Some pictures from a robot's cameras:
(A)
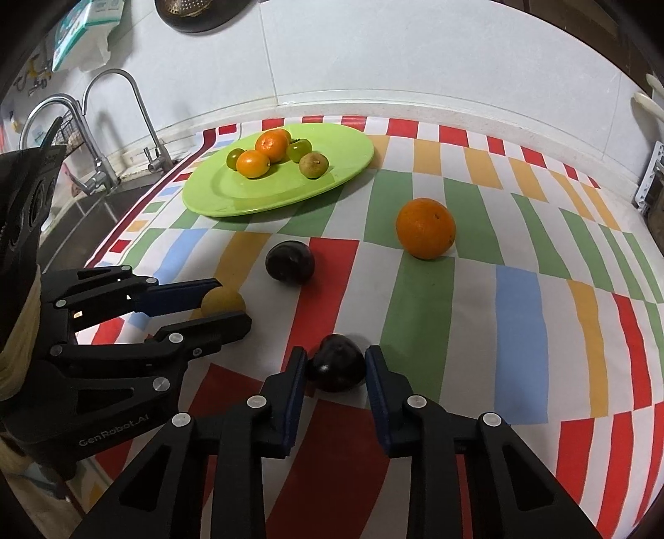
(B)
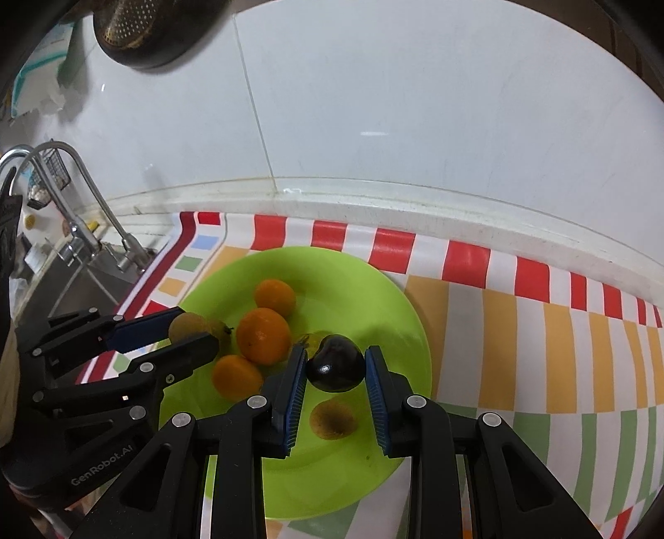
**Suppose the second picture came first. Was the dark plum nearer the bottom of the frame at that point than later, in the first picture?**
Yes

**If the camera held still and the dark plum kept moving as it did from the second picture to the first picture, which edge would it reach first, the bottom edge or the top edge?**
The top edge

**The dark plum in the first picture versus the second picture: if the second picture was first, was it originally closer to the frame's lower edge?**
Yes

